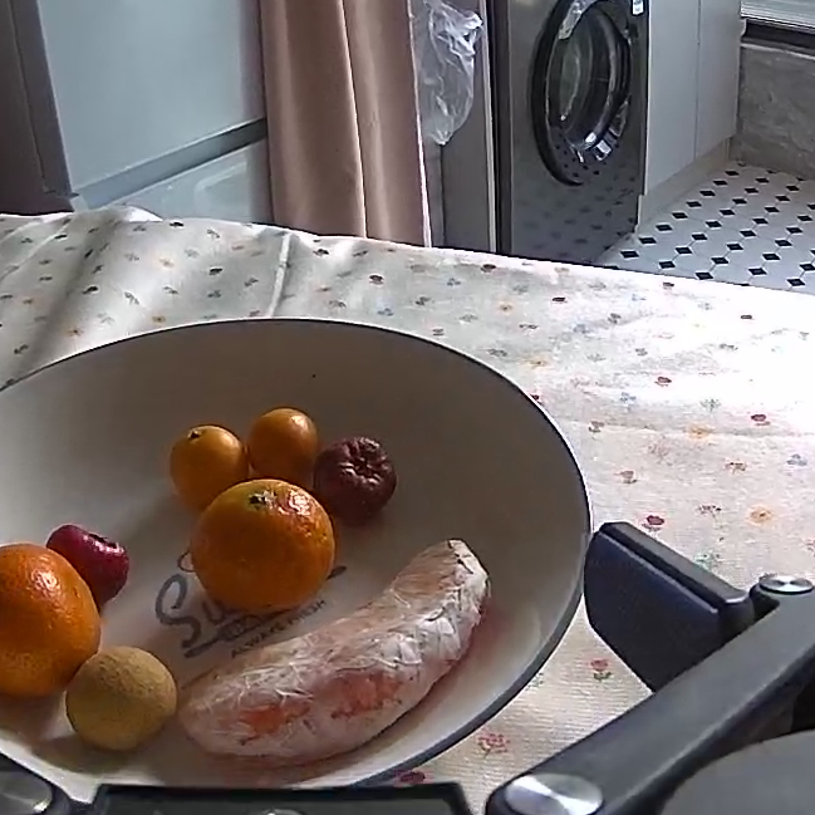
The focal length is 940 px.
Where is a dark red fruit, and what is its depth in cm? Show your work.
Pixel: (357, 479)
Opposite edges: (329, 443), (379, 515)
Size in pixels = sqrt((379 - 329)^2 + (515 - 443)^2) = 88 px
Real size: about 2.7 cm
Depth = focal length * real size / size in pixels = 940 * 2.7 / 88 = 28.8 cm
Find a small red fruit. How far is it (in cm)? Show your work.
Pixel: (87, 556)
Opposite edges: (66, 523), (121, 590)
Size in pixels = sqrt((121 - 66)^2 + (590 - 523)^2) = 87 px
Real size: about 2.5 cm
Depth = focal length * real size / size in pixels = 940 * 2.5 / 87 = 27.0 cm
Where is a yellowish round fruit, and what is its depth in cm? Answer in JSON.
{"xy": [122, 698], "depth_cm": 21.1}
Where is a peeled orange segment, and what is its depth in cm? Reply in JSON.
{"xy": [342, 667], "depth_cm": 20.8}
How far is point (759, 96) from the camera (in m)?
2.414
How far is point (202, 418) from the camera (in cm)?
33.2
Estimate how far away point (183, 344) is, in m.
0.344
